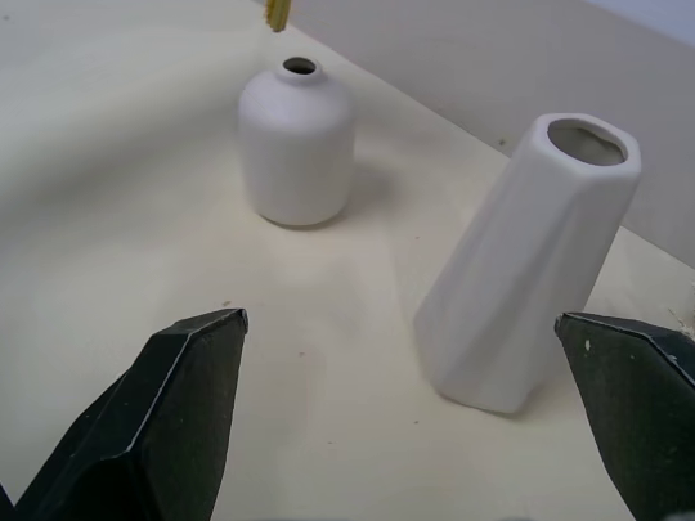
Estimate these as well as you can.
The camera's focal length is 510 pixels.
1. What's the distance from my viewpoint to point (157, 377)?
6.9 centimetres
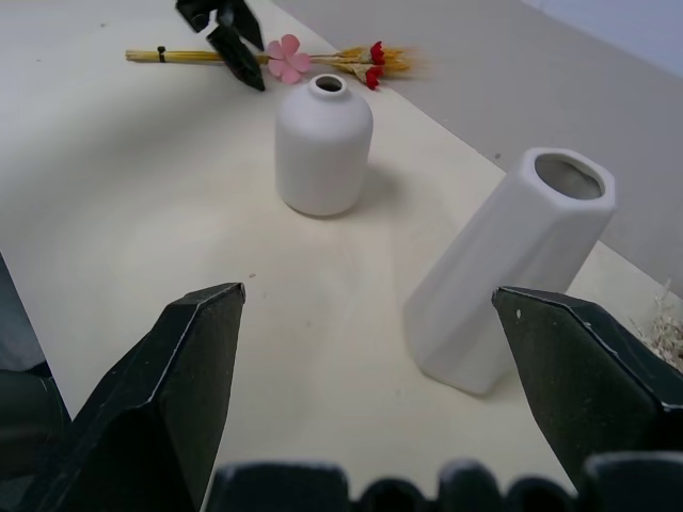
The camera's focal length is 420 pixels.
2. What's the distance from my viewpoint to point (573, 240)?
18.3 centimetres
